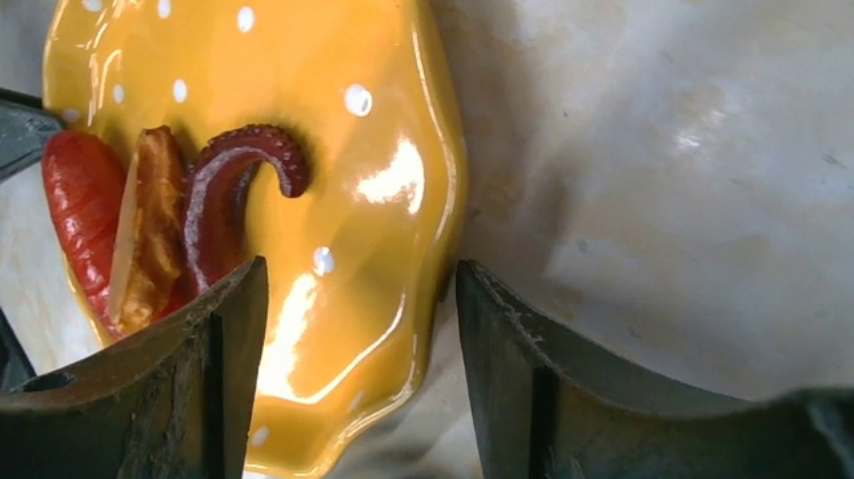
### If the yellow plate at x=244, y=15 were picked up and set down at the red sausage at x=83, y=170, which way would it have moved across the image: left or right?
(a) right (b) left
b

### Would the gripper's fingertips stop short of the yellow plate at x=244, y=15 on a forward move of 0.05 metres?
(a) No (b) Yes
b

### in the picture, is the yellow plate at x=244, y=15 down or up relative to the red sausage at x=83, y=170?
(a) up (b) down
a

